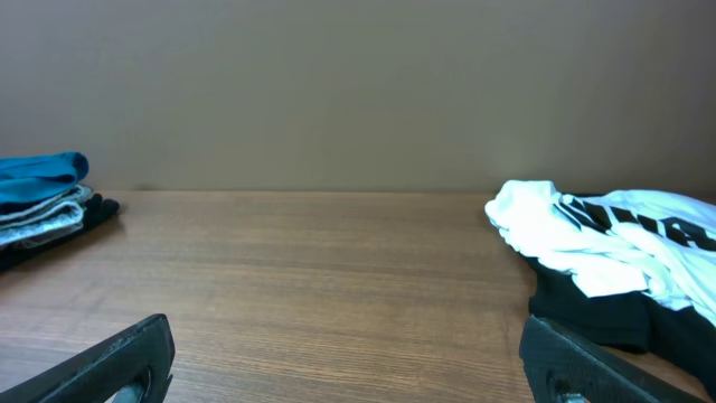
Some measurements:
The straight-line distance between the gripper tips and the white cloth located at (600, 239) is 16 inches.
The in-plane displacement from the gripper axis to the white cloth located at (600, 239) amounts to 11 inches right and 5 inches down.
